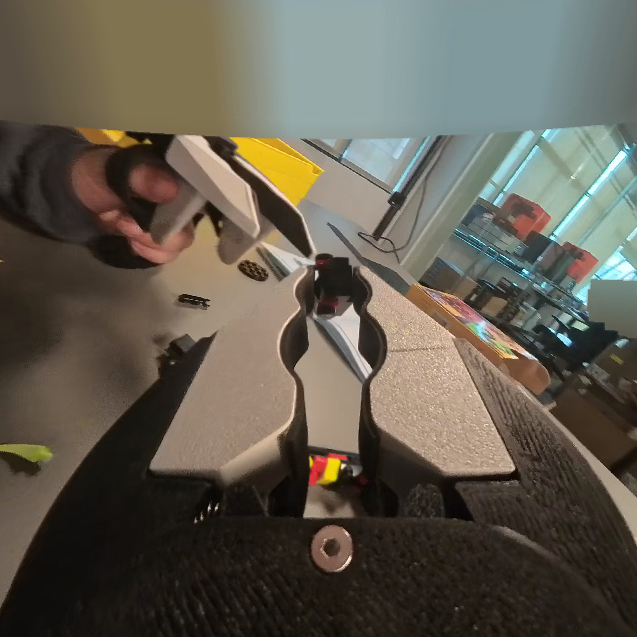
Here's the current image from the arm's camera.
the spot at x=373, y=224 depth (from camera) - 3616 mm
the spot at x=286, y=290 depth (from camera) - 116 mm
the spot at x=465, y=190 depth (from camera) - 3392 mm
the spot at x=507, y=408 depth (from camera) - 74 mm
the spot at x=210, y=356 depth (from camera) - 92 mm
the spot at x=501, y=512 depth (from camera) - 58 mm
